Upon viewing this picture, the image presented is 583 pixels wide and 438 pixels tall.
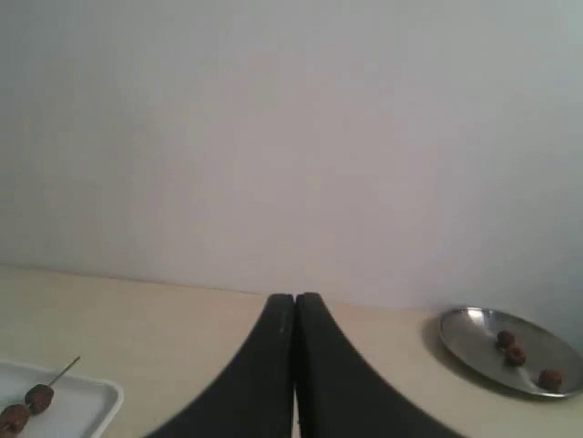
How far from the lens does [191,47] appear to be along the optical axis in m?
0.602

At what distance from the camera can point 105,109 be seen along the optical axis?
25.39 inches

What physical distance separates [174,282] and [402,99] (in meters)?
0.452

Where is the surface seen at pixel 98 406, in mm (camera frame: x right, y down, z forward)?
(-196, 210, 464)

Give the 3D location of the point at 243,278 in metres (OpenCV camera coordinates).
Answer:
(-0.076, 0.126, 0.728)

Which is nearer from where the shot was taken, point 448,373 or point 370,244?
point 448,373

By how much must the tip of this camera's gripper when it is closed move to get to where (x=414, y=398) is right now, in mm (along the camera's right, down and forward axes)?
(146, 200, 417)

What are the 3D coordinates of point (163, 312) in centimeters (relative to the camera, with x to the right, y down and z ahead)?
(-18.2, 16.0, 64.9)

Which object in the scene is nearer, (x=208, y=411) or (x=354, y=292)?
(x=208, y=411)

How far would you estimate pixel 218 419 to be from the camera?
2.55 inches

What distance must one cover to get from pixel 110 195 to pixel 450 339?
1.806 ft

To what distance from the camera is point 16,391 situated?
468 millimetres

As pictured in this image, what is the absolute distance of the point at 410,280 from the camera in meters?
0.720

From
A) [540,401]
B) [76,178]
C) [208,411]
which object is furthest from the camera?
[76,178]

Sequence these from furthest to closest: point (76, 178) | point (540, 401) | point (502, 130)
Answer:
point (76, 178) > point (502, 130) > point (540, 401)

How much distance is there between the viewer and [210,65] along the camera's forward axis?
2.000 feet

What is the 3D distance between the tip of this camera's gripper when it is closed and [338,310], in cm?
61.1

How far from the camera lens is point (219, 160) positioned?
65.8 centimetres

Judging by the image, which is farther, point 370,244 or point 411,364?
point 370,244

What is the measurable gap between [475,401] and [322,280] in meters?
0.270

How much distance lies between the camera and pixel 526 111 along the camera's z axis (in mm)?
615

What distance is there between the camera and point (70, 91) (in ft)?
2.096

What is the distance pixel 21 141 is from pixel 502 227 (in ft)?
2.398

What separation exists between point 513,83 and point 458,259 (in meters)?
0.269

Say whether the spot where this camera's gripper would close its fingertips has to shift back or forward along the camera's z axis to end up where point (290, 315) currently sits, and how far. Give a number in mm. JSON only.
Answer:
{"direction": "back", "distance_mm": 19}

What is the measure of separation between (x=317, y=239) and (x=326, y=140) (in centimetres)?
15.8

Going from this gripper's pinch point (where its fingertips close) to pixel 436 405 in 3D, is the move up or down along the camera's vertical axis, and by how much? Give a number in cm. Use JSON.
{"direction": "down", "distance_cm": 20.5}
